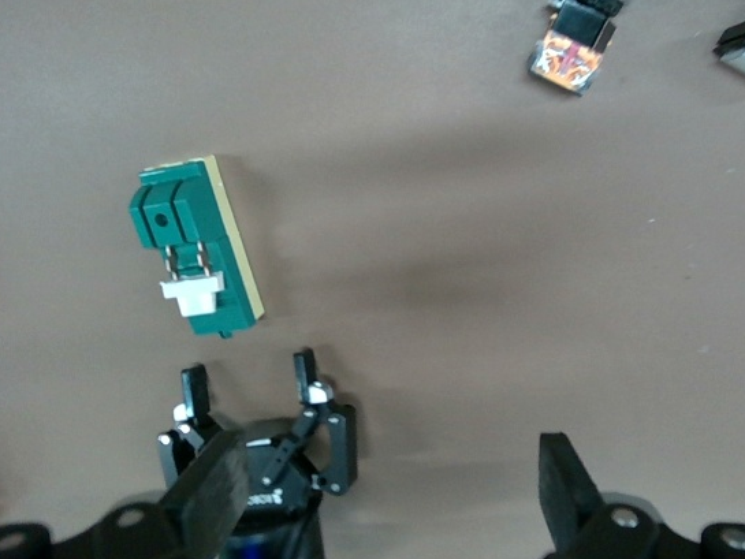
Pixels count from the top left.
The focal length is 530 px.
How far across, left or right, is the switch at (x=198, y=249) from the jaws? No need to be exact.

13 centimeters to the left, approximately.

Measured only along the gripper's pointing direction, how far away from the fingertips is the switch at (x=198, y=249)? No need to be exact.

Around 19 centimeters to go.

Along the gripper frame's vertical axis, how far is the switch at (x=198, y=249) from where the gripper points? No need to be exact.

The switch at (x=198, y=249) is 5 centimeters up.

